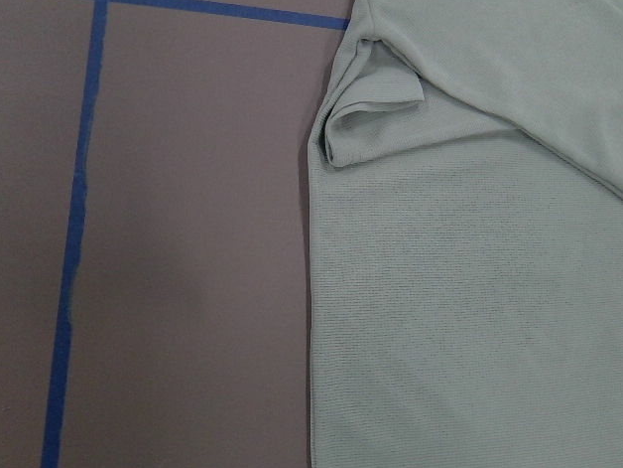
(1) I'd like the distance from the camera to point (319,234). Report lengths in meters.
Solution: 0.328 m.
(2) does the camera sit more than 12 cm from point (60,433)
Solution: Yep.
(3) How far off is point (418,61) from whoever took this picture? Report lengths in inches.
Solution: 14.3 in.
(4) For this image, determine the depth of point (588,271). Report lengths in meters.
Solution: 0.359 m.
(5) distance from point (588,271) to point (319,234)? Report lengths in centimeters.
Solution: 21.4 cm.
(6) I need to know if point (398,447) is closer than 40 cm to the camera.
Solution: Yep.
